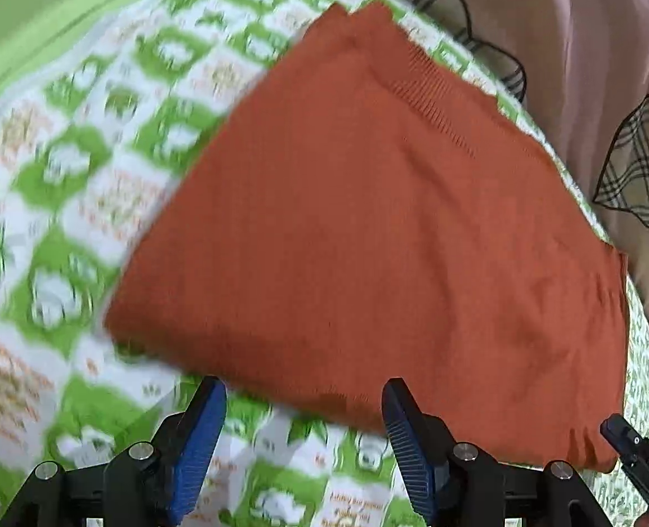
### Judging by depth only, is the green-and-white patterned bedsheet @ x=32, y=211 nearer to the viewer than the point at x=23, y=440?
no

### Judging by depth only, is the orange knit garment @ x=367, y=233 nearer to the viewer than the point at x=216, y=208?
no

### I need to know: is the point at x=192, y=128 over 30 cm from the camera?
no

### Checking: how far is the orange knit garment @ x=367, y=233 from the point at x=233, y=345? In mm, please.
89 mm

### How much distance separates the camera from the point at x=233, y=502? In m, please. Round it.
0.12 m

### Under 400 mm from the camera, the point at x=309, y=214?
yes

